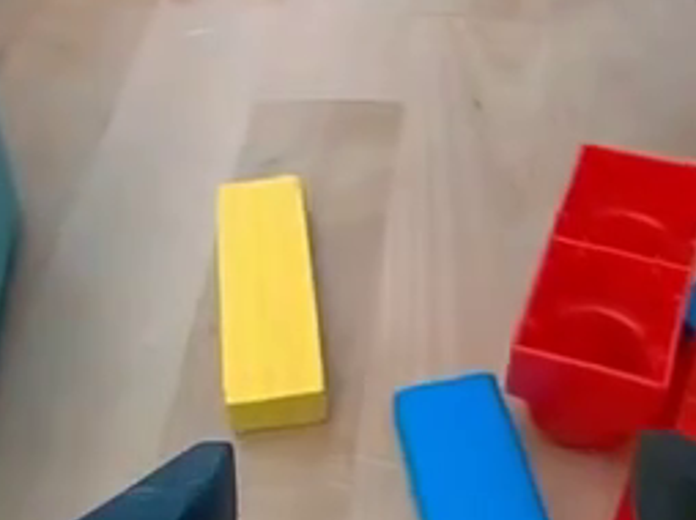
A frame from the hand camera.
If the red block at (598, 329) and the yellow bar block at (269, 332) were swept rightward together in the camera's view, which of the yellow bar block at (269, 332) or the red block at (598, 329) would be at the back, liable to be bumped from behind? Return JSON. -> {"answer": "the yellow bar block"}
If the arm must grab whichever item is horizontally nearer the right edge of the image, which does it take, the red block at (598, 329) or the yellow bar block at (269, 332)? Return JSON. -> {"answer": "the red block"}
